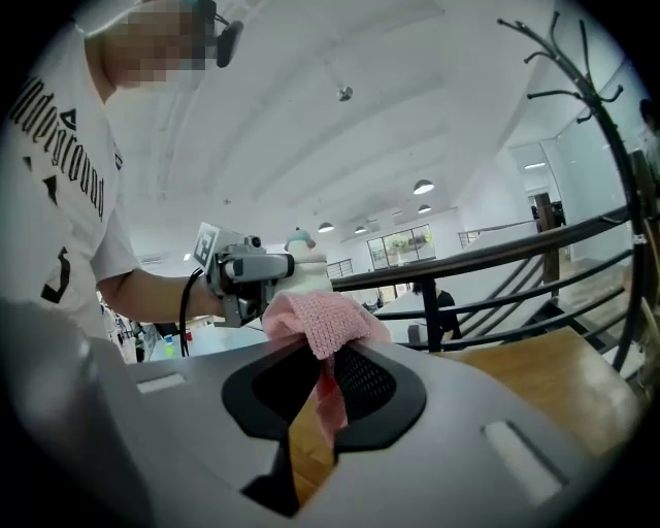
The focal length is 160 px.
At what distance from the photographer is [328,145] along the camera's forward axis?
9.856 ft

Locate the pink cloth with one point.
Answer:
(319, 320)

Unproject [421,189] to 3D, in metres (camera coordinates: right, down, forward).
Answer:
(2.149, -1.646, 3.197)

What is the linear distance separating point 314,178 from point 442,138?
3.629 m

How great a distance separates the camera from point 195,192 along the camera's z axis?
2.925 m

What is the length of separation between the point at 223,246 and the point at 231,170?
3886mm

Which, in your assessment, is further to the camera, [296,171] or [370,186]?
[370,186]

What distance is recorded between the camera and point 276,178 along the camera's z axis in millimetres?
3736

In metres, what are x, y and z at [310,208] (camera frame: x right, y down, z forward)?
(-0.715, -1.885, 5.673)

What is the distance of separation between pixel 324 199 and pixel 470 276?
479.6 cm

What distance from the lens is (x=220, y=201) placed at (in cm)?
370.9

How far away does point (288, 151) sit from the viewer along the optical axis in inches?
113.72

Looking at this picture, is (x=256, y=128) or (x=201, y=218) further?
(x=201, y=218)

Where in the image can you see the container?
(302, 248)

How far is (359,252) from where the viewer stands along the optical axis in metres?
8.250

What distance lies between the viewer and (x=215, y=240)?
18.6cm

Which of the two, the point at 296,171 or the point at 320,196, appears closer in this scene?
the point at 296,171

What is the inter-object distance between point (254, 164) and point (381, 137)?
290.3cm

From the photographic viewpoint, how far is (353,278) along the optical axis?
81.3 cm
